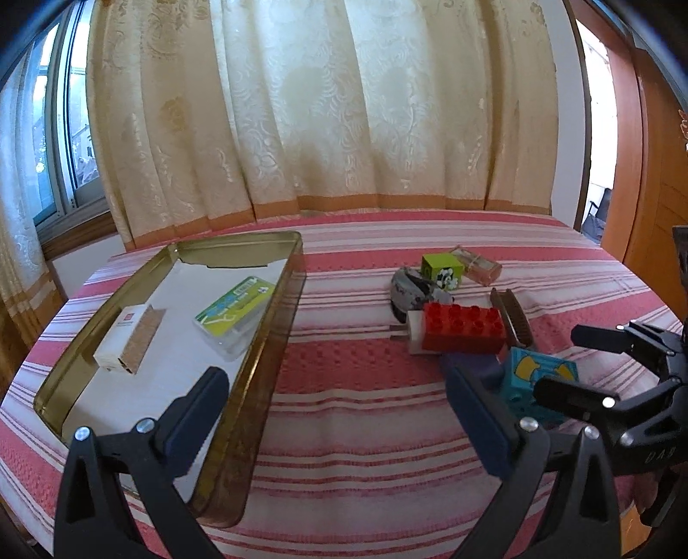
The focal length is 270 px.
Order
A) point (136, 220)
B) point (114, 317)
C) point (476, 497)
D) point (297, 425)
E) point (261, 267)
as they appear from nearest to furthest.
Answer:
point (476, 497)
point (297, 425)
point (114, 317)
point (261, 267)
point (136, 220)

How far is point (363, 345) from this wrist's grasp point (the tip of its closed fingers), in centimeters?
8.8

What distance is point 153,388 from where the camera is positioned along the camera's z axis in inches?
6.68

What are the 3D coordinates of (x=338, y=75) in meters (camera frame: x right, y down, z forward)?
(0.003, -0.366, 0.327)

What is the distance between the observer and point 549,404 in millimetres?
99

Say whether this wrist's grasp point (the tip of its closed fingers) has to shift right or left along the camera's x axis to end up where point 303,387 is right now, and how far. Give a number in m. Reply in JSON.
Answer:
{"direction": "left", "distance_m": 0.024}

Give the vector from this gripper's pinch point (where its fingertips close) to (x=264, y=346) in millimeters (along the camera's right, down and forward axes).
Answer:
(-47, 0, 36)

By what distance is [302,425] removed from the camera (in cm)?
15.6

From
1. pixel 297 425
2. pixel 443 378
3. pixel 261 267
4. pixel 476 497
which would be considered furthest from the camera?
pixel 261 267

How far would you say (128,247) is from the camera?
1.535 ft

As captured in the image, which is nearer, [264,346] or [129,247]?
[264,346]

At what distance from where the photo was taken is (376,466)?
0.129 metres

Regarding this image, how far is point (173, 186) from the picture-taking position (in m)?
0.410

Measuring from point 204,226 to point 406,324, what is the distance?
450mm

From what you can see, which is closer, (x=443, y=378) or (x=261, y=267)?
(x=443, y=378)

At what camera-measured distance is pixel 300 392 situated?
179mm

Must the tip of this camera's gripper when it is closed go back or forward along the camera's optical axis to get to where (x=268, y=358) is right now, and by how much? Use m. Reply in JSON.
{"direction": "forward", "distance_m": 0.041}

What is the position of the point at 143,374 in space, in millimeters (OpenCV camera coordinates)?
(-173, 72, 180)

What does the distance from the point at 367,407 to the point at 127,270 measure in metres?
0.486

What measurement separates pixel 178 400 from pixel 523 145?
2.306ft

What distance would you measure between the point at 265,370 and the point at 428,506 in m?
0.135

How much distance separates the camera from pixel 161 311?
253 mm

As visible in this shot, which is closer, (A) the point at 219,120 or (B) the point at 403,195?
(A) the point at 219,120

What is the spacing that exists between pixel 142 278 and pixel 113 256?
1.226 feet

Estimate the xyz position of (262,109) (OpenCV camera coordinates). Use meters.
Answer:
(-0.125, -0.311, 0.348)

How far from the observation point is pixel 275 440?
0.483 ft

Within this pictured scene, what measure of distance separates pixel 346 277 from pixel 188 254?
222 mm
